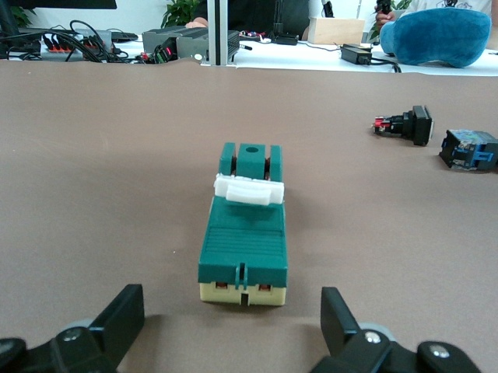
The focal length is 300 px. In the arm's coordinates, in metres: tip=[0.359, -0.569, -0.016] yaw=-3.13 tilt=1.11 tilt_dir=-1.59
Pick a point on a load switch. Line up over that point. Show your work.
Load switch: at (246, 233)
Going straight down, the gripper lands at: (232, 303)
Offset right in the picture ≈ 0.006 m
Offset up in the picture ≈ 0.017 m
Picture right, in the arm's axes = (cos(yaw), sin(yaw)) = (cos(-3.13), sin(-3.13)) = (-1.000, -0.012)
Picture up, in the arm's axes = (-sin(yaw), cos(yaw)) = (0.012, -1.000)
Move = offset right · picture right + offset up · picture up = 0.006 · (-1.000, -0.012) + 0.017 · (0.012, -1.000) = (-0.006, -0.017) m
New position = tip + move = (0.359, -0.569) + (-0.006, -0.017) = (0.353, -0.586) m
Distance to move = √((-0.006)² + (-0.017)²) = 0.018 m
Lined up before moving (within 0.02 m)? 0.018 < 0.02, so yes
